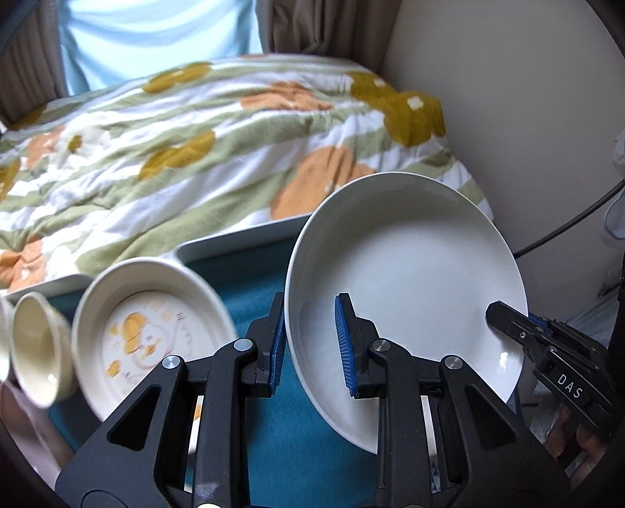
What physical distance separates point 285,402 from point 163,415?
161mm

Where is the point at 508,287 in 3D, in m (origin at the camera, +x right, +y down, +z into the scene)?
(0.151, 0.037, 0.138)

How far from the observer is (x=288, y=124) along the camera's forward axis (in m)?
0.510

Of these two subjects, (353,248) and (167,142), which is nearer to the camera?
(353,248)

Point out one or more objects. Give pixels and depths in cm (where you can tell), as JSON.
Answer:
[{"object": "small cream cup", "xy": [39, 352]}, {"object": "teal cloth", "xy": [250, 274], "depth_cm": 21.8}, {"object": "yellow drawing", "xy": [152, 340], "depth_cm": 16.8}, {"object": "large plain white plate", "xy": [406, 281], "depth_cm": 14.3}, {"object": "flowered blanket", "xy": [234, 137], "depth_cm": 46.4}]

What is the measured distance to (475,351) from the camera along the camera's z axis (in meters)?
0.125

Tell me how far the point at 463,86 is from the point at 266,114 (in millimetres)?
736

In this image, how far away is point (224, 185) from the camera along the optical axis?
45.1cm

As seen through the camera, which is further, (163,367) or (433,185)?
(433,185)

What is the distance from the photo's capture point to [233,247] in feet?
0.695

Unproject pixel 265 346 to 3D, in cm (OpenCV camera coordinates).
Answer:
(-1.7, 3.8, 7.8)

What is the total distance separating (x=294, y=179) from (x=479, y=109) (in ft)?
2.360

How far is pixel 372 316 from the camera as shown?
5.12 inches

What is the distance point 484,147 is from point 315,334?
89.3 cm

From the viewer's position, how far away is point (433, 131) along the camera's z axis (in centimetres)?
59.0

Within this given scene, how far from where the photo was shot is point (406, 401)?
52mm

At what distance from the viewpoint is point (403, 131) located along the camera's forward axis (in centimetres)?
59.7

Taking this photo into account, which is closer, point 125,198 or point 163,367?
point 163,367
